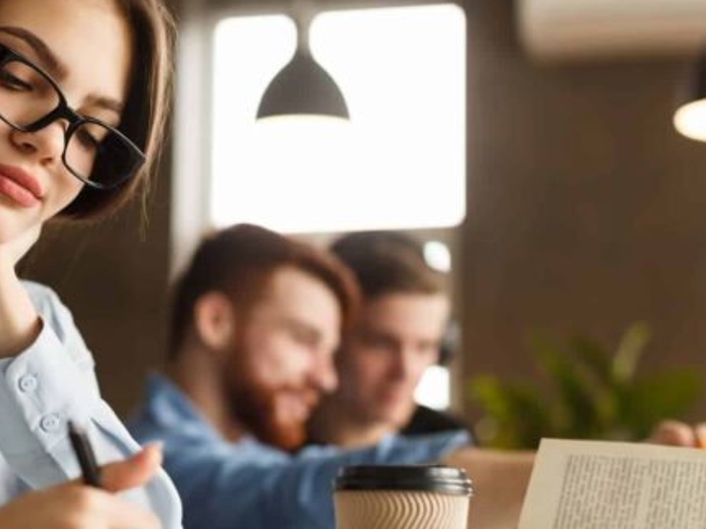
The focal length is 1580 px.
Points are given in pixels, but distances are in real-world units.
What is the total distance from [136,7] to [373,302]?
9.97 ft

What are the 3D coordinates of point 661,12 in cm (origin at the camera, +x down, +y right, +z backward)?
(-98, 119, -622)

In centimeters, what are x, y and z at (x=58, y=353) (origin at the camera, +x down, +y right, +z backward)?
(8, -27, -142)

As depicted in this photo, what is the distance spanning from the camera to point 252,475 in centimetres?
262

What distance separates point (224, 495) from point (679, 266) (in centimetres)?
394

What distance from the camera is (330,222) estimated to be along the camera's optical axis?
6.67m

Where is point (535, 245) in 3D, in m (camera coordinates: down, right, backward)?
(-0.08, 0.73, -6.41)

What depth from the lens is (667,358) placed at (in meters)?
6.25

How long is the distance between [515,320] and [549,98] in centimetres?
91

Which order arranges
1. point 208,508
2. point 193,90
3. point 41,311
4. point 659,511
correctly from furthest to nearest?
1. point 193,90
2. point 208,508
3. point 41,311
4. point 659,511

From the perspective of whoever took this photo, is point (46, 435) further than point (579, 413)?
No

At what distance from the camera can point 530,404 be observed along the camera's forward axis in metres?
5.75

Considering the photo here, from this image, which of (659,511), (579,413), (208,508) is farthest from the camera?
(579,413)

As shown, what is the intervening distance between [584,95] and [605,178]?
1.15 ft

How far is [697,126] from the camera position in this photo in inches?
201

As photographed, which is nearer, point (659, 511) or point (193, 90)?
point (659, 511)

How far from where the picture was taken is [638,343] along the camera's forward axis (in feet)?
20.3

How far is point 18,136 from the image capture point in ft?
4.67

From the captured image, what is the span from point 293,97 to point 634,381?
207 centimetres

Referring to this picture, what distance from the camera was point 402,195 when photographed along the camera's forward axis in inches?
263

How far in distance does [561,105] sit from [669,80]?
1.41ft

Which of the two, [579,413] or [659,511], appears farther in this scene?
[579,413]

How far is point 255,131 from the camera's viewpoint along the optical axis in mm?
4899
